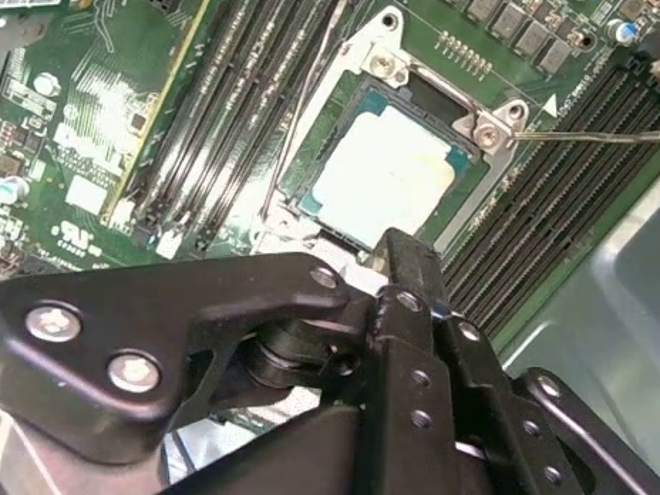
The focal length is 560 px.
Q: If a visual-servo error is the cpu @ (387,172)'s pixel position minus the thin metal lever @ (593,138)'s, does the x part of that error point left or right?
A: left
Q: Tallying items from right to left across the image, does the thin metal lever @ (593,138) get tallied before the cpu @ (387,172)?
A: yes
